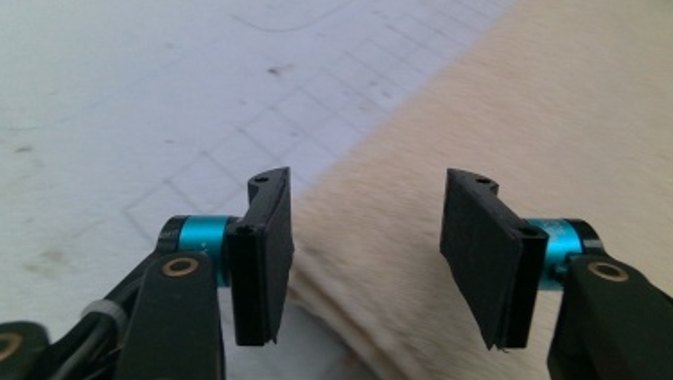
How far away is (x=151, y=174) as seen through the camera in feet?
0.515

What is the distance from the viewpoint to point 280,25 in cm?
22.0

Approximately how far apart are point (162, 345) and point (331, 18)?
0.711 ft

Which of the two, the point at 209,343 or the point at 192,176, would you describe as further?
the point at 192,176

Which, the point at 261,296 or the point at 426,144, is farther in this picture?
the point at 426,144

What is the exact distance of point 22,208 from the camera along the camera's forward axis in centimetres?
14.3

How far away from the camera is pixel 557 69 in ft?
0.734

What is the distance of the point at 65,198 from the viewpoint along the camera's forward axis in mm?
147

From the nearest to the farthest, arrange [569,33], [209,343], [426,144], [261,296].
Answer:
[209,343] < [261,296] < [426,144] < [569,33]

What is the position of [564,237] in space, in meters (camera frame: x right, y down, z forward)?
(0.047, 0.010, 0.081)

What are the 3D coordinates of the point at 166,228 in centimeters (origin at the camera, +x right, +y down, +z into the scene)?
(-3.6, 0.8, 8.2)

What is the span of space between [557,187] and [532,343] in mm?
85

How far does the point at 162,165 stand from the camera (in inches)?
6.30

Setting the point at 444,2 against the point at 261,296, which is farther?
the point at 444,2

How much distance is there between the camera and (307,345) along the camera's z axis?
12.9 cm

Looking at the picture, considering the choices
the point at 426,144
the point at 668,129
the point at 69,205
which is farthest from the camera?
the point at 668,129

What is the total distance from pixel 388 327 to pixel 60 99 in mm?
172

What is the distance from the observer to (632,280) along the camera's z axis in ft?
0.214

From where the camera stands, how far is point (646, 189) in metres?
0.183

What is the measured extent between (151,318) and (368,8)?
23.1 centimetres

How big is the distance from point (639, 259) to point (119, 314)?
18.7cm

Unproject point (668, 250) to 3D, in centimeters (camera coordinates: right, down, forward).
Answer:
(14.0, 2.5, 16.6)

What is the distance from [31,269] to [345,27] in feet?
0.623
